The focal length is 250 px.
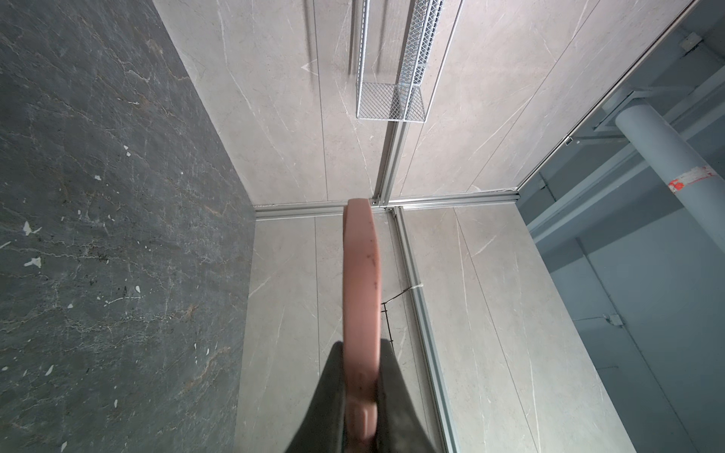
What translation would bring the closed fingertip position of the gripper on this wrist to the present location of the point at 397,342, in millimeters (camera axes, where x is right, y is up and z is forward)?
(97, -275, 601)

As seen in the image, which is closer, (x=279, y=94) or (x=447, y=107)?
(x=279, y=94)

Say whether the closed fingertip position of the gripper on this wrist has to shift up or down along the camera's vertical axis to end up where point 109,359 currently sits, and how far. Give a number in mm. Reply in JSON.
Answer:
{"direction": "down", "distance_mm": 84}

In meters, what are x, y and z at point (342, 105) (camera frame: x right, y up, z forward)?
(-0.044, 0.229, 0.568)

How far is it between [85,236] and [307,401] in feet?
1.886

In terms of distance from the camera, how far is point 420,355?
68.2cm

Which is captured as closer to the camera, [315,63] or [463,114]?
[315,63]

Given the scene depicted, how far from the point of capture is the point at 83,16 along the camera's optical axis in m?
0.245

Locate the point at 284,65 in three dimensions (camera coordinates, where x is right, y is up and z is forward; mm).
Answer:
(-148, 264, 481)

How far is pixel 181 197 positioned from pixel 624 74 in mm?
968

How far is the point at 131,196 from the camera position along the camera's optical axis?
0.961ft

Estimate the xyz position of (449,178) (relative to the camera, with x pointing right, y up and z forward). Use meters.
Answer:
(0.293, 0.113, 0.845)

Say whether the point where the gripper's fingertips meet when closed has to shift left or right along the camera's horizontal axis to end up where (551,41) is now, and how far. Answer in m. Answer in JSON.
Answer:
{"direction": "right", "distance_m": 0.377}

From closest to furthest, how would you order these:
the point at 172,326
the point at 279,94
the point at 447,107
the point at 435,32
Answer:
the point at 172,326, the point at 435,32, the point at 279,94, the point at 447,107

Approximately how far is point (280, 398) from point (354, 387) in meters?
0.692

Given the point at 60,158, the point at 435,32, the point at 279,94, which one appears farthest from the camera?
the point at 279,94

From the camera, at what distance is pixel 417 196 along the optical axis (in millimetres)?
904

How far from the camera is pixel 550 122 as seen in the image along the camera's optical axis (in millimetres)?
690

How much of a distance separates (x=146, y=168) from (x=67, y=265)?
141mm

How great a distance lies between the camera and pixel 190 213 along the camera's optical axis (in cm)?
41.7

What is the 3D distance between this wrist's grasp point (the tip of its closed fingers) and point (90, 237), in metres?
0.296

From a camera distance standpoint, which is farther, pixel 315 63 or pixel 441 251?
pixel 441 251

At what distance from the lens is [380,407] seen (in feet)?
0.209

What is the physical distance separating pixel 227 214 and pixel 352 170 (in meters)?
0.350

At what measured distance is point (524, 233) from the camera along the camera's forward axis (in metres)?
0.904

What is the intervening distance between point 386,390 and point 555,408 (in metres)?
0.868

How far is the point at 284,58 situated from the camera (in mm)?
470
